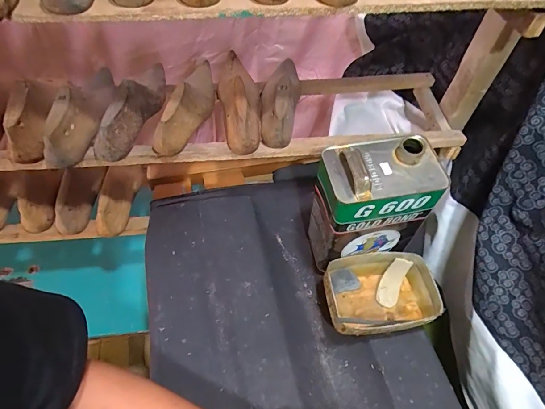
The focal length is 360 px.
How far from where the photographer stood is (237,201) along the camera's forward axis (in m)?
0.763

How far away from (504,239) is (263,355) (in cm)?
48.0

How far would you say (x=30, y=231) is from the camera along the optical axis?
2.364 ft

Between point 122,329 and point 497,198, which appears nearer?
point 497,198

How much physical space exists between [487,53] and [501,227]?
30.7 centimetres

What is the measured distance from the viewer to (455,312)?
3.028 ft

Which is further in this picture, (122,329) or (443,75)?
(122,329)

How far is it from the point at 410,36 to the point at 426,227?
45.2 cm

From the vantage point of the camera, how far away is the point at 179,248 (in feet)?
2.267

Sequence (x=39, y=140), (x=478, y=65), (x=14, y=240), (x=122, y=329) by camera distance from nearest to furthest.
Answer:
(x=39, y=140) < (x=478, y=65) < (x=14, y=240) < (x=122, y=329)

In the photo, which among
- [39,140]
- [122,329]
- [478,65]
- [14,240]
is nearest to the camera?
[39,140]

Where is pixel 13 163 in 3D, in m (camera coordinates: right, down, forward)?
(-0.411, -0.065, 0.564)

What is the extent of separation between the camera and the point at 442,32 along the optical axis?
75.4cm

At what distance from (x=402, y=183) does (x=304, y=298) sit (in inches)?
11.57

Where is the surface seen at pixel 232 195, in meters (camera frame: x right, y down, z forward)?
(-0.087, -0.020, 0.770)

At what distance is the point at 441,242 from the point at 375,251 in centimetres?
31.8

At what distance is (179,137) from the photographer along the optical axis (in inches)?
22.79

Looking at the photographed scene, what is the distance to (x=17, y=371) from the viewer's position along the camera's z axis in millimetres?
256

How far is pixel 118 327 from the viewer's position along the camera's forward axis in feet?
2.826

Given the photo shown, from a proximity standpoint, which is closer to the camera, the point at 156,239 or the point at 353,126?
the point at 156,239

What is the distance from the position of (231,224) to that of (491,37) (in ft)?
1.861

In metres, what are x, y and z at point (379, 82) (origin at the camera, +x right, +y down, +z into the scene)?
(0.227, -0.259, 0.757)

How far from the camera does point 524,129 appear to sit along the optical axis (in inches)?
21.71
